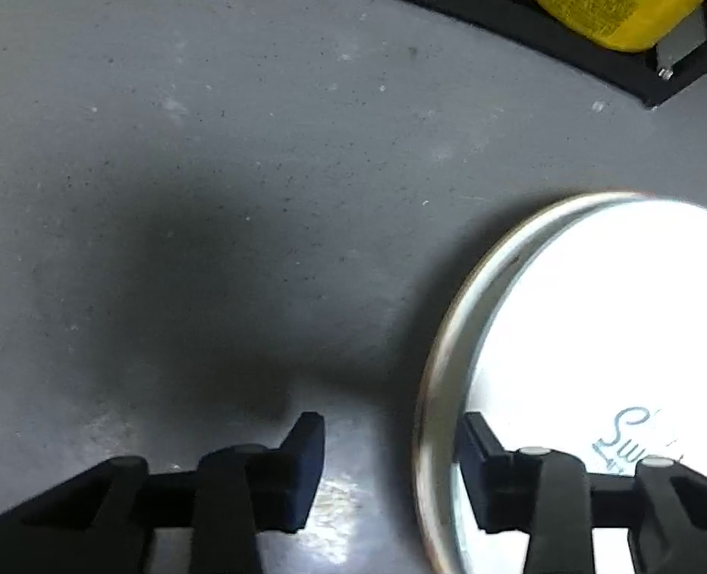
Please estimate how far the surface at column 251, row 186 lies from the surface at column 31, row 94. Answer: 10.5cm
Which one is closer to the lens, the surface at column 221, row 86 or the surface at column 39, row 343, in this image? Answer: the surface at column 39, row 343
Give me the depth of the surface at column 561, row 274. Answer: 19.0cm
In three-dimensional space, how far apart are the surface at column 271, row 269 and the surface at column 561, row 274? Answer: 10.5cm
